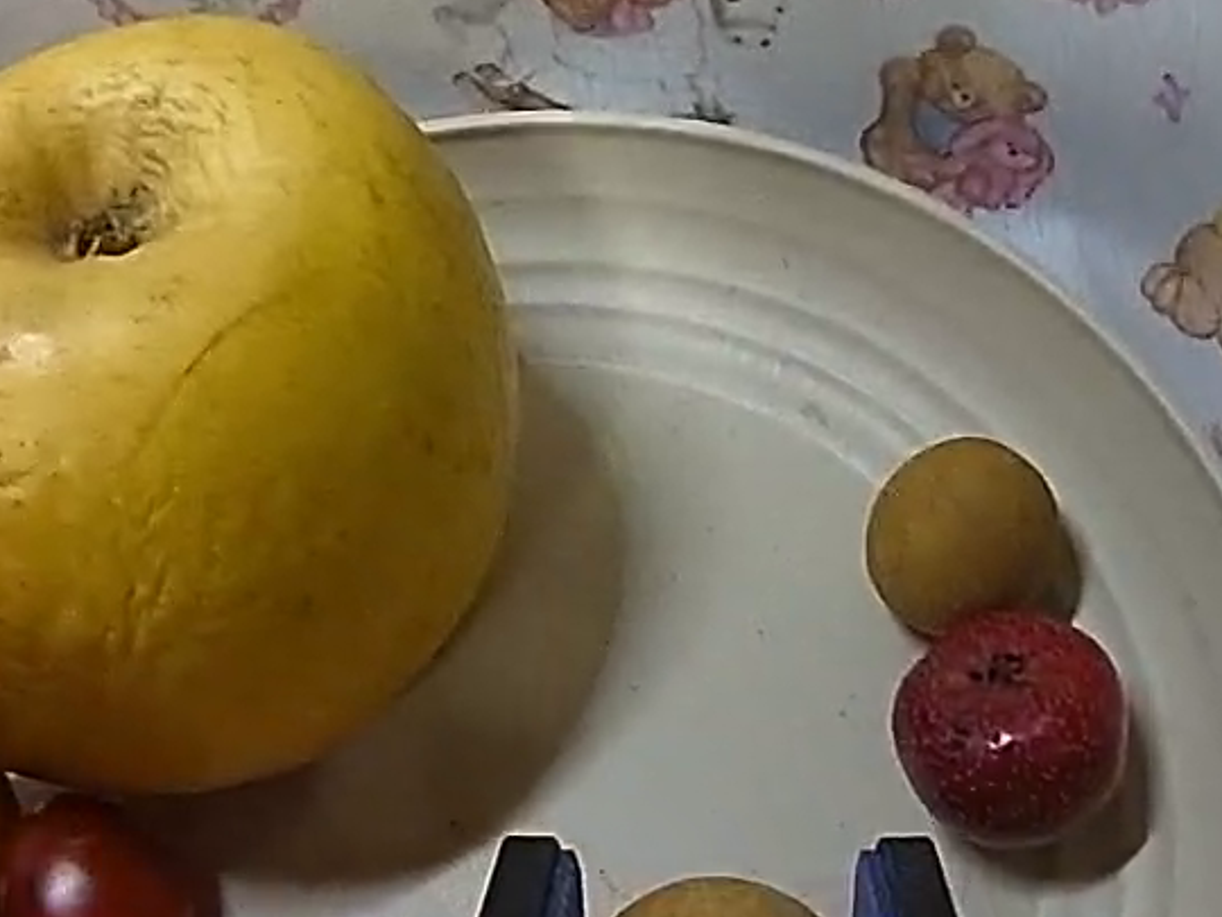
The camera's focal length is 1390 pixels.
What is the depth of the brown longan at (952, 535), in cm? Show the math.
Actual size ≈ 2.5 cm
Endpoints: (865, 550), (1063, 518)
Size in pixels = √((1063 − 865)² + (550 − 518)²) = 201 px
Depth = focal length × actual size / size in pixels = 1390 × 2.5 / 201 = 17.3 cm
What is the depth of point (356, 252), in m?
0.13
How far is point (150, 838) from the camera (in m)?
0.15
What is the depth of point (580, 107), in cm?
20.9
